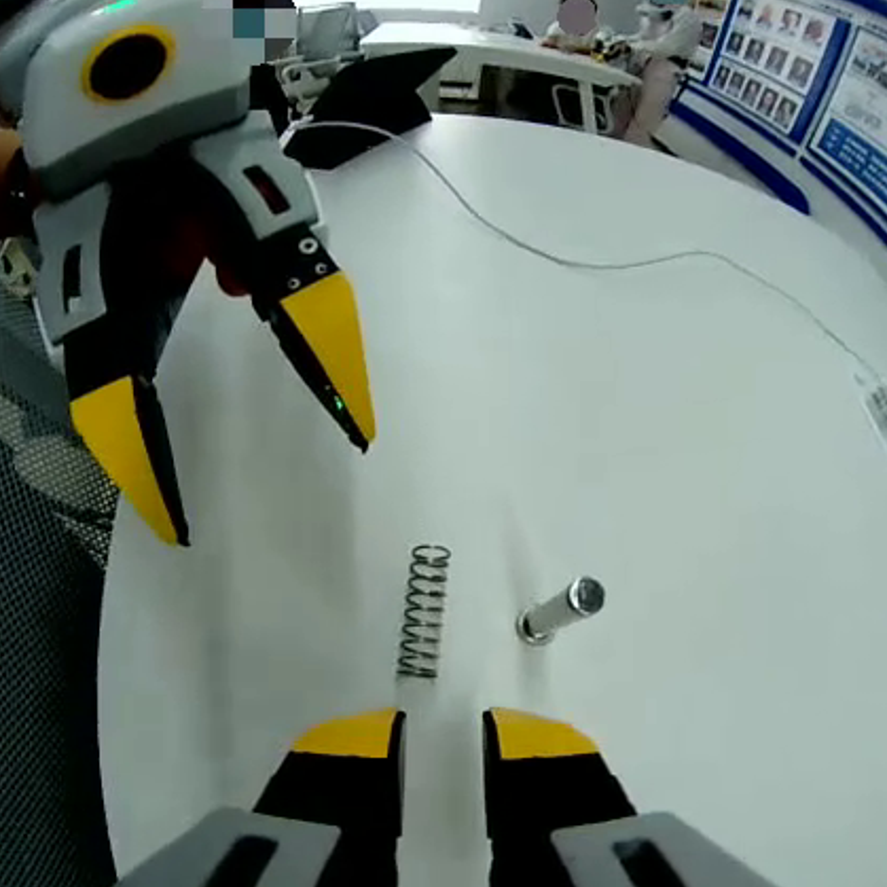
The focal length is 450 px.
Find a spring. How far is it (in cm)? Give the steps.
Pixel: (426, 587)
Edges: (416, 675), (431, 545)
Size in pixels = √((431 - 416)² + (675 - 545)²) = 131 px
Actual size ≈ 5.4 cm
Depth = focal length · actual size / size in pixels = 450 · 5.4 / 131 = 18.5 cm
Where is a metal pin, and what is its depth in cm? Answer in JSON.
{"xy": [581, 598], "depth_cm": 12.2}
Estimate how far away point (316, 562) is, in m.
0.180
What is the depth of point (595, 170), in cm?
39.1
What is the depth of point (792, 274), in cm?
35.9
